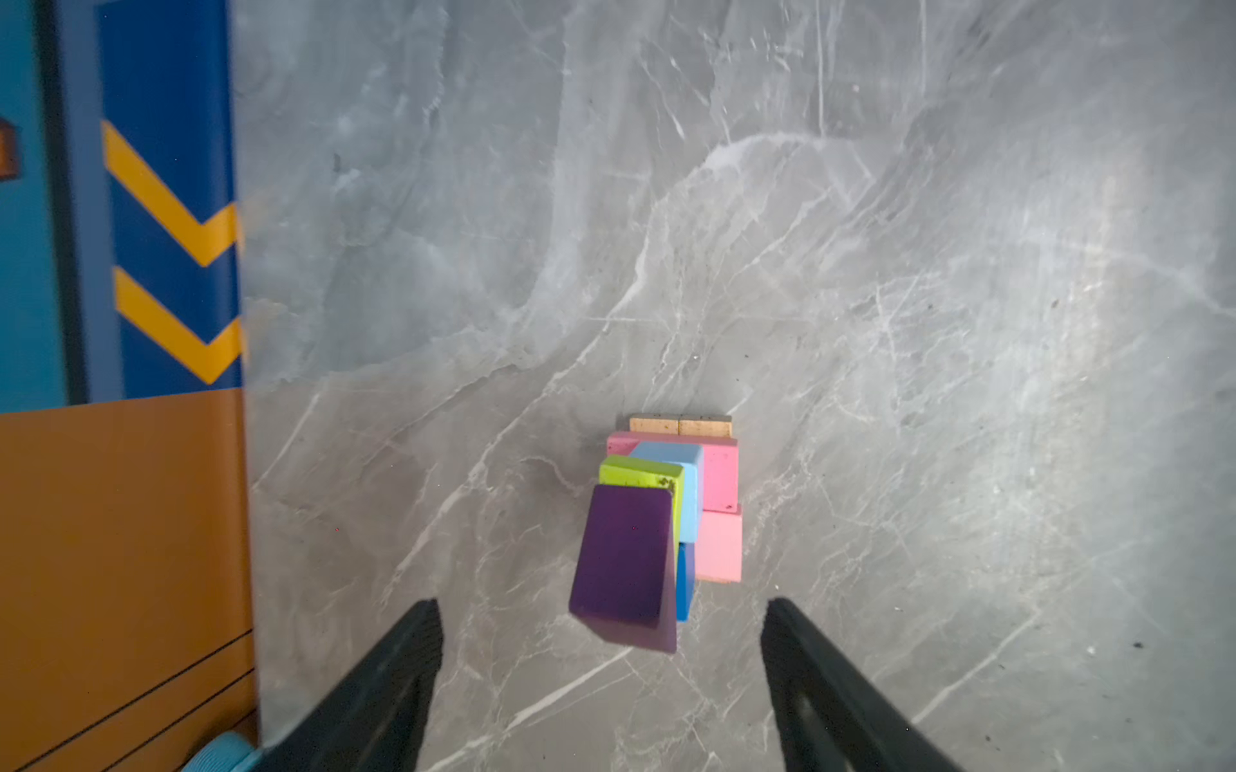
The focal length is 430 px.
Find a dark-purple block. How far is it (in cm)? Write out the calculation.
Pixel: (628, 551)
Edge pixels: (577, 564), (673, 571)
Size in pixels = √((673 − 577)² + (571 − 564)²) = 96 px
Physical size ≈ 3.2 cm
Depth = focal length × physical size ÷ size in pixels = 430 × 3.2 ÷ 96 = 14.3 cm
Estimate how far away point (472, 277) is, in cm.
25.6
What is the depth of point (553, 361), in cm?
24.5
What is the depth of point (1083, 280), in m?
0.171
